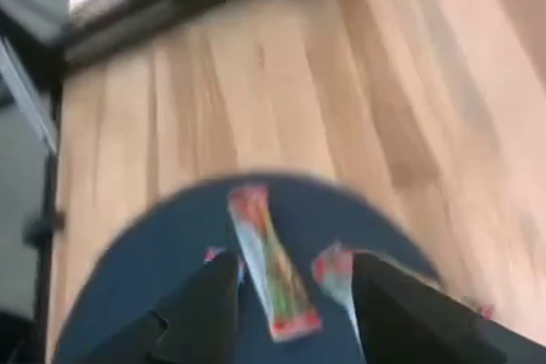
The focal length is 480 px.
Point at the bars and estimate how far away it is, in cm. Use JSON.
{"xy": [295, 314], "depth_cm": 36.1}
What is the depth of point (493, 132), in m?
0.373
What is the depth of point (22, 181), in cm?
58.7
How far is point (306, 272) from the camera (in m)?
0.389
